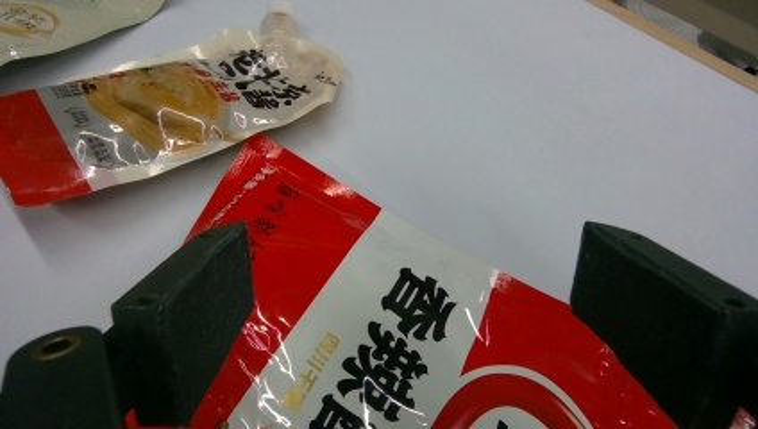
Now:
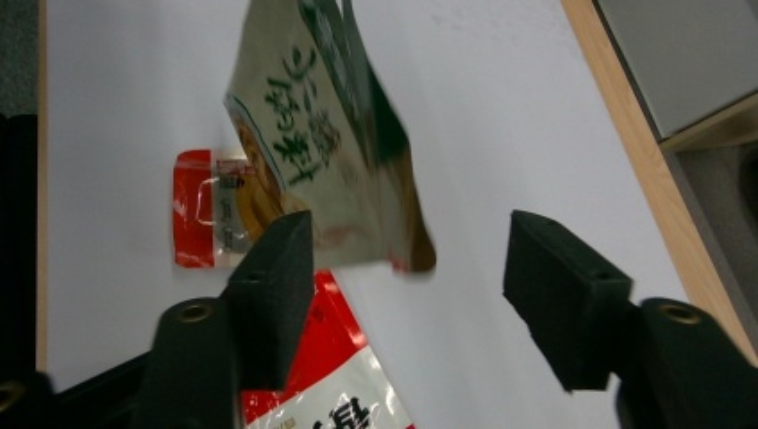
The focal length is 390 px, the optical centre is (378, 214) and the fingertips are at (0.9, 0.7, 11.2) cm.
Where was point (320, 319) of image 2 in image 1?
[295, 195]
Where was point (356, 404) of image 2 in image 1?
[412, 276]
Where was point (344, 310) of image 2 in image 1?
[304, 170]
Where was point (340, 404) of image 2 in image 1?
[391, 284]
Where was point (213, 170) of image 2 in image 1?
[40, 90]
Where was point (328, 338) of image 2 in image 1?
[318, 213]
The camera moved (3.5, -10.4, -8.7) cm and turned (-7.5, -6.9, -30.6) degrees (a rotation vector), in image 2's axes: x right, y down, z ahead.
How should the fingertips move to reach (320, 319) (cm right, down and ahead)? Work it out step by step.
In image 1: (295, 195)
Lens distortion: small
Corrected for the turn = (295, 195) rotated by (7.5, 6.9, 30.6) degrees = (374, 118)
Disparity in y = 118 − 319 = -201 px
Pixels from centre = 118 − 214 = -96 px
Depth = (focal length × move down − pixels from centre × move ahead) ÷ disparity = (390 × (-10.4) − (-96) × (-8.7)) ÷ (-201) = (-4056 − 835.2) ÷ (-201) = -4891.2 ÷ (-201) = 24.3 cm
Right of the camera = (x − centre x) × depth ÷ focal length = (320 − 378) × 24.3 ÷ 390 = -3.6 cm
Down from the camera = (y − centre y) × depth ÷ focal length = (319 − 214) × 24.3 ÷ 390 = 6.5 cm
From the fingertips = (right, down, depth) − fingertips = (-3.6, 6.5, 24.3) − (0.9, 0.7, 11.2) = (-4.5, 5.8, 13.1) cm
Between the fingers? no
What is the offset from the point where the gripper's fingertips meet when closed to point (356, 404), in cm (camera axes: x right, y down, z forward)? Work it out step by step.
In image 1: (412, 276)
Lens distortion: small
Corrected for the turn = (412, 276) rotated by (7.5, 6.9, 30.6) degrees = (434, 248)
Disparity in y = 248 − 404 = -156 px
Pixels from centre = 248 − 214 = 34 px
Depth = (focal length × move down − pixels from centre × move ahead) ÷ disparity = (390 × (-10.4) − 34 × (-8.7)) ÷ (-156) = (-4056 − (-295.8)) ÷ (-156) = -3760.2 ÷ (-156) = 24.1 cm
Right of the camera ≈ -1.3 cm
Down from the camera ≈ 11.9 cm
From the fingertips = (right, down, depth) − fingertips = (-1.3, 11.9, 24.1) − (0.9, 0.7, 11.2) = (-2.2, 11.2, 12.9) cm
Between the fingers? no
